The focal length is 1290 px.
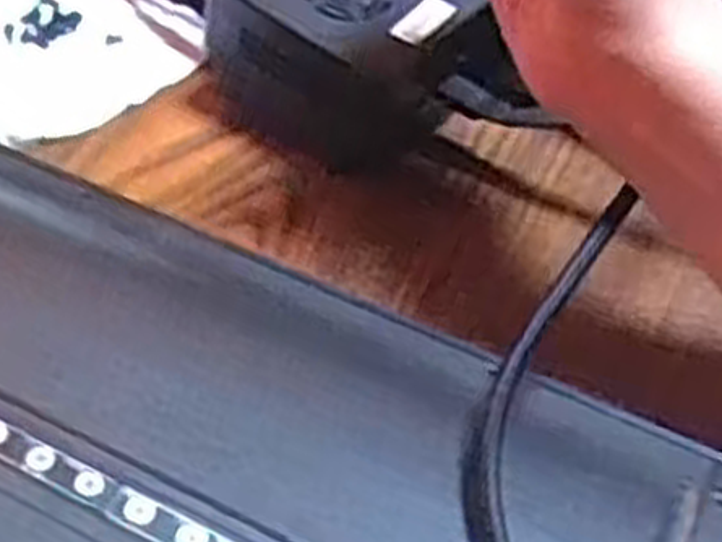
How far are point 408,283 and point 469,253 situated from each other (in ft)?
0.076

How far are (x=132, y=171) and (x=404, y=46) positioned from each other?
0.104 meters

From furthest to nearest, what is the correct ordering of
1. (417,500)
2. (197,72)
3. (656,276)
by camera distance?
(197,72), (656,276), (417,500)

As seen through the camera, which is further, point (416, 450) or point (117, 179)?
point (117, 179)

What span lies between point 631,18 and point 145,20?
0.780ft

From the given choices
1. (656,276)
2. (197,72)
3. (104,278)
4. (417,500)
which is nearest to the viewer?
(417,500)

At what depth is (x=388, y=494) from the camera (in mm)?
304

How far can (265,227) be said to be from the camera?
1.391 ft

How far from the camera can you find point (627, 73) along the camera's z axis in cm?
31.5

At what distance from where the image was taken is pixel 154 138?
17.64 inches

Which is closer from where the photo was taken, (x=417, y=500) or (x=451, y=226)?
(x=417, y=500)

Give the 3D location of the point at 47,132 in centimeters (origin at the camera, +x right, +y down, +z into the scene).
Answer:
(-10.8, -4.8, 44.3)

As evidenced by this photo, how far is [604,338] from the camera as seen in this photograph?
399 millimetres

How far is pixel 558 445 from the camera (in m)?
0.342

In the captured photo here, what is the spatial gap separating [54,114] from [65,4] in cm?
6.3

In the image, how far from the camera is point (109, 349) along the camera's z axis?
13.12 inches

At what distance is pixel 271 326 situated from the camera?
356mm

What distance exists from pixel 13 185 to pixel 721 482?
22.3cm

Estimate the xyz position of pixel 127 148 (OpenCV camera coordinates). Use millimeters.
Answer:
(-81, -43, 446)

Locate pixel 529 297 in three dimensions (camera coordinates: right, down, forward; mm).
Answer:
(54, 8, 415)

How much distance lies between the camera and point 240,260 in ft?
1.276

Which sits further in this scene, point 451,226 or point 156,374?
point 451,226

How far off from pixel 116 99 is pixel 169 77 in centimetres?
2.2
